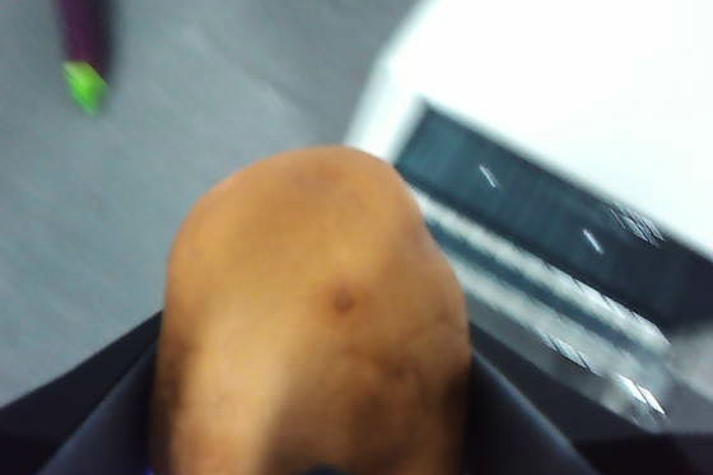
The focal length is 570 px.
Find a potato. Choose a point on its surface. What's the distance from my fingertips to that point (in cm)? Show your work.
Where the fingertips would meet: at (315, 320), depth ~ 13.4 cm
Potato: at (312, 333), depth ~ 8.1 cm
Forward = object depth - fingertip depth = 8.1 - 13.4 = -5.3 cm
Right of the fingertips ~ 0.0 cm
Down from the fingertips ~ -0.8 cm
Straight-line distance = sqrt(forward**2 + right**2 + down**2) = sqrt((-5.3)**2 + 0.0**2 + (-0.8)**2) = 5.4 cm
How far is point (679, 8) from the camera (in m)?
0.328
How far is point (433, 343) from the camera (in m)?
0.092
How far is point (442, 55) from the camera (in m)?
0.303
